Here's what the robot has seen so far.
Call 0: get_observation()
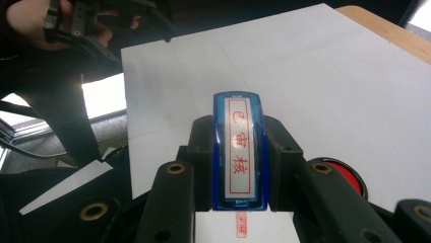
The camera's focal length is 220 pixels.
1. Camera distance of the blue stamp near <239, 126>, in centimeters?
9 cm
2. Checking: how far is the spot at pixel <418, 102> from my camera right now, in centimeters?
31 cm
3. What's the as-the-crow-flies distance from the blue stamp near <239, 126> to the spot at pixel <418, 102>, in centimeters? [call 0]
36 cm
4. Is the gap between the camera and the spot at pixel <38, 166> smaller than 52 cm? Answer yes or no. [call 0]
No
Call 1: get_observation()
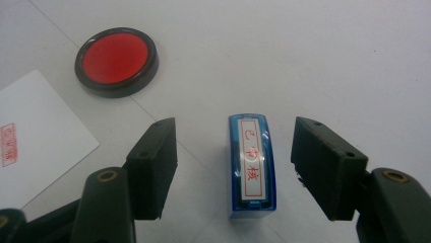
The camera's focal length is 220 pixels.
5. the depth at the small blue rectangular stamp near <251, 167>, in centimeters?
10 cm
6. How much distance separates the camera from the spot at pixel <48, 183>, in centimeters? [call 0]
31 cm
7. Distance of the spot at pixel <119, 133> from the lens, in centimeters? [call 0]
122 cm
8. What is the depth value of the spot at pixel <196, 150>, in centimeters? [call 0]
8 cm
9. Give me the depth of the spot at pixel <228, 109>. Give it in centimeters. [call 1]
18 cm
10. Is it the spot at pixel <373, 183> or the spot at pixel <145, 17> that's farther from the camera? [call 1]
The spot at pixel <145, 17>
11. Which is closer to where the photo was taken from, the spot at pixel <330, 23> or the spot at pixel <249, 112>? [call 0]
The spot at pixel <249, 112>
